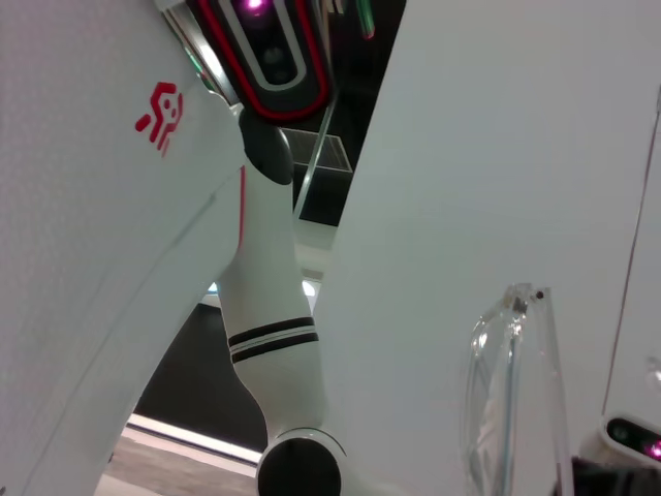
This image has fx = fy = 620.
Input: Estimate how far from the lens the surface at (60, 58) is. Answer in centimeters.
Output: about 20.4 cm
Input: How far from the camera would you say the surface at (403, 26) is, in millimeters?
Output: about 943 mm
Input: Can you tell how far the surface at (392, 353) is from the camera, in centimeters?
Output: about 80.1 cm
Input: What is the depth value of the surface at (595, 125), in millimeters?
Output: about 823 mm
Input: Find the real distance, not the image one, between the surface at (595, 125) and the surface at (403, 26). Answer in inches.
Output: about 12.5 in
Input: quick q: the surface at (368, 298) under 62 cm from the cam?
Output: nope
